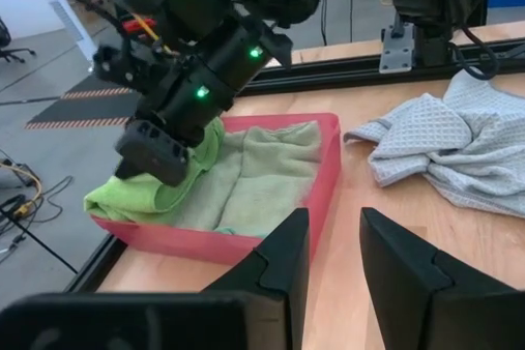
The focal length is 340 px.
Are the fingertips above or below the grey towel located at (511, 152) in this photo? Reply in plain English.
The fingertips appear below the grey towel located at (511, 152) in the photo.

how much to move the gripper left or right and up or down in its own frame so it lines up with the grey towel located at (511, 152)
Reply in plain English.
Aligning the claw with the grey towel located at (511, 152) in the gripper frame takes 198 mm right and 47 mm down.

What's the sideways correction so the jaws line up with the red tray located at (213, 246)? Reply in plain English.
The left-right offset of the red tray with respect to the end effector is 101 mm left.

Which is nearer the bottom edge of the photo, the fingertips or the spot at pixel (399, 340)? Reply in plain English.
The spot at pixel (399, 340) is nearer the bottom of the photo than the fingertips.

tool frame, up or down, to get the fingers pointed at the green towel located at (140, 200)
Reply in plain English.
In the gripper's own frame, the vertical direction toward the green towel located at (140, 200) is down.

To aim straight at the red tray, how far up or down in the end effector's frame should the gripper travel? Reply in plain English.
In the gripper's frame, the red tray's up/down displacement from the approach line is 133 mm down.

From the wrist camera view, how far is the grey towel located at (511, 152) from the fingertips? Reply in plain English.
Measured at the fingertips, my distance to the grey towel located at (511, 152) is 305 mm.

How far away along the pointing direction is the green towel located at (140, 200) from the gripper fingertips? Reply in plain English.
Measured along the approach axis, the fingertips are short of the green towel located at (140, 200) by 230 mm.

